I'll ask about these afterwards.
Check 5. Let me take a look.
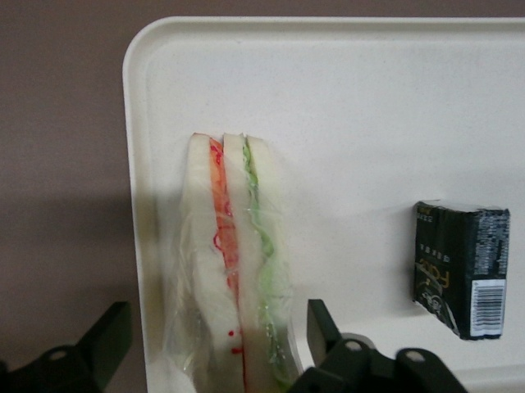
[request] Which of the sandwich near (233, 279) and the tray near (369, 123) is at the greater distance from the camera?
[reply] the tray
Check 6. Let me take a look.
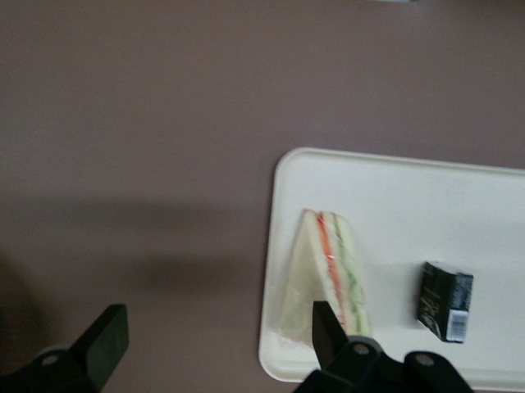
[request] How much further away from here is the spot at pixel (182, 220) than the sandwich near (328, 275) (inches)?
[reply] approximately 2.2 in
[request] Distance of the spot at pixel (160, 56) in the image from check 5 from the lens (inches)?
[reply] approximately 7.7 in
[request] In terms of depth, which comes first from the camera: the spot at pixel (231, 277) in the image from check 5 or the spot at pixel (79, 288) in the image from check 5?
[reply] the spot at pixel (231, 277) in the image from check 5
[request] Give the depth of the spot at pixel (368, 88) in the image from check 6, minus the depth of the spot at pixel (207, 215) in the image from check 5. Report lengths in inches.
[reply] 8.1 in
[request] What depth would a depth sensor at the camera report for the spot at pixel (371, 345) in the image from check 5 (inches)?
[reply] approximately 8.9 in
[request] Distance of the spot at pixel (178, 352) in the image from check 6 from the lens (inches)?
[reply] approximately 14.2 in
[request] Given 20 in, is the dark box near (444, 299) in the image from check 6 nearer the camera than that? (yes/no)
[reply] yes
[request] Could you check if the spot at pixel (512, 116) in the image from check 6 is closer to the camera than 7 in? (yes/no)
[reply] no
